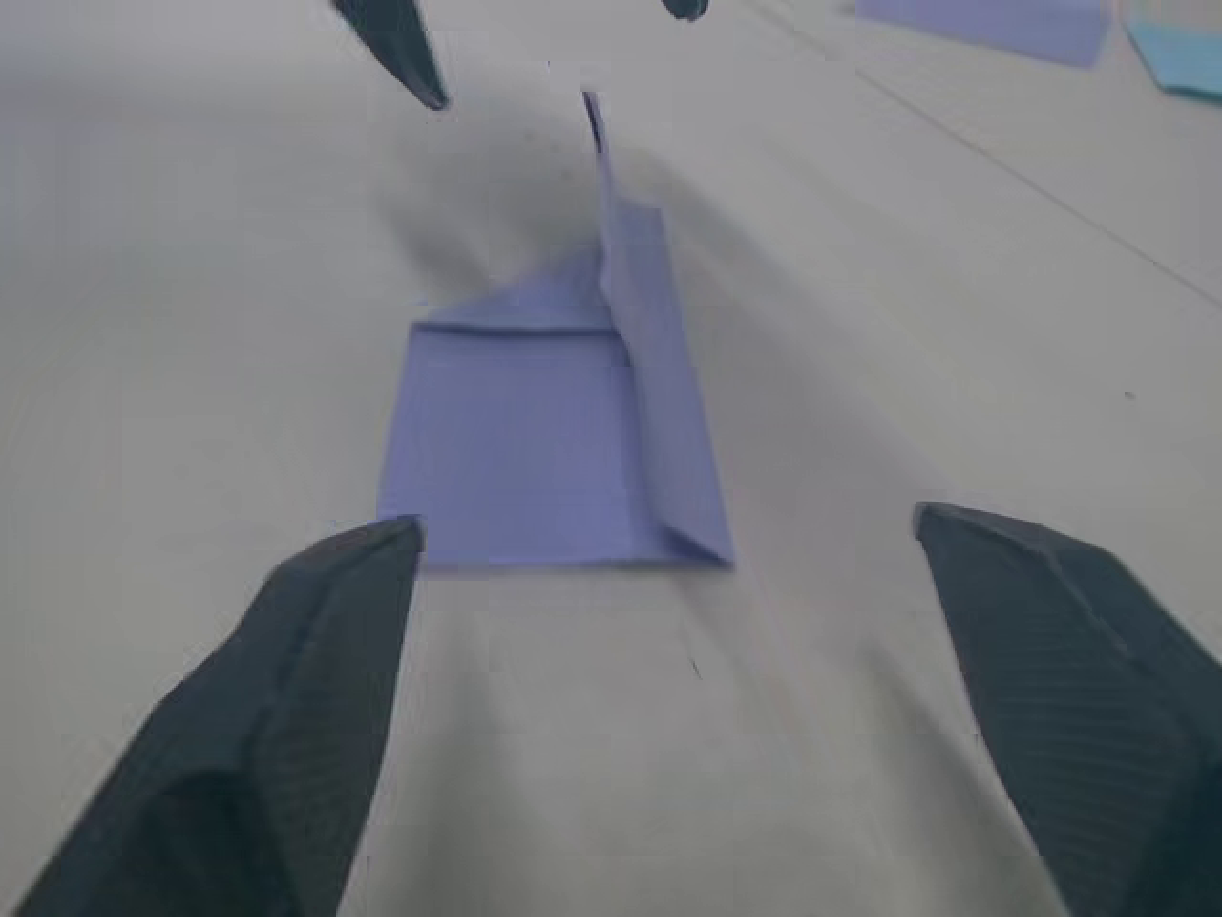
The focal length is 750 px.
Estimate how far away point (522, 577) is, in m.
0.143
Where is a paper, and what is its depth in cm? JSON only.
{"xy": [548, 444], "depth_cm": 16.7}
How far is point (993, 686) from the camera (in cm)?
8.4
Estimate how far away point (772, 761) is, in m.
0.123
